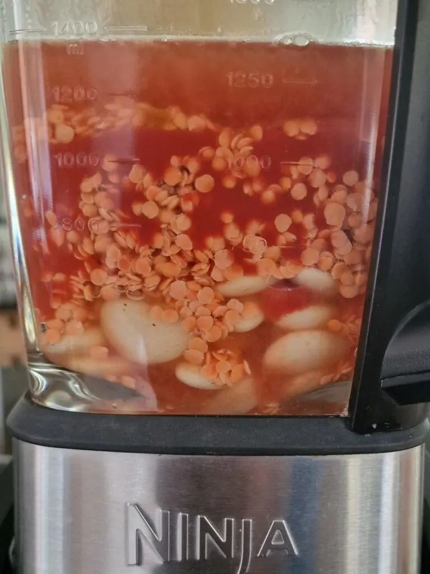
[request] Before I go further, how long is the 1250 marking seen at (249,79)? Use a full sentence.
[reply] At full length, the 1250 marking seen at (249,79) measures close to 1.3 cm.
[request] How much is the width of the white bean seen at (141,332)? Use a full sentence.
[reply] Side to side, the width of the white bean seen at (141,332) is about 1.6 cm.
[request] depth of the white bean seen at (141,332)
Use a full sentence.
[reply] Looking through the camera, the white bean seen at (141,332) is about 25.4 cm away.
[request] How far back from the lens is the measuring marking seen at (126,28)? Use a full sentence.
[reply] The camera is separated from the measuring marking seen at (126,28) by 24.5 cm.
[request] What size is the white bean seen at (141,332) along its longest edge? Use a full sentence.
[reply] Taking its longest dimension, the white bean seen at (141,332) measures about 2.7 cm.
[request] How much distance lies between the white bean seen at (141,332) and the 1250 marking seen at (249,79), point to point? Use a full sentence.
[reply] The distance separating the white bean seen at (141,332) and the 1250 marking seen at (249,79) is roughly 7.9 cm.
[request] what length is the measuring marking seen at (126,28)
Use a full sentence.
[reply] In real life, the measuring marking seen at (126,28) is about 1.2 cm long.
